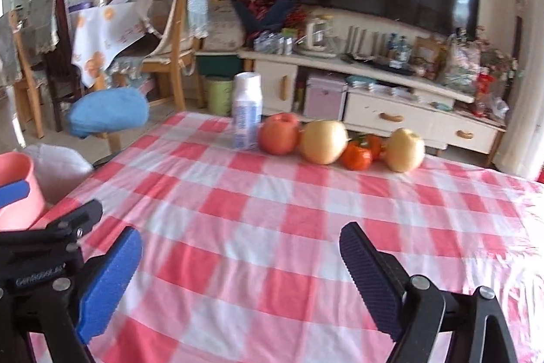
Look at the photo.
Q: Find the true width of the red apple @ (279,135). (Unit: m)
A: About 0.070 m.
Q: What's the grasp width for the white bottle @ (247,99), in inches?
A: About 2.0 in.
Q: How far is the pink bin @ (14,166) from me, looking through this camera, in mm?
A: About 351 mm.
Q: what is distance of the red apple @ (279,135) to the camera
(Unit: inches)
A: About 17.6 in.
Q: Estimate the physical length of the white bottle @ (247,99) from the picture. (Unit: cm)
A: About 13.7 cm.
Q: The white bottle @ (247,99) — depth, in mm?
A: About 435 mm.
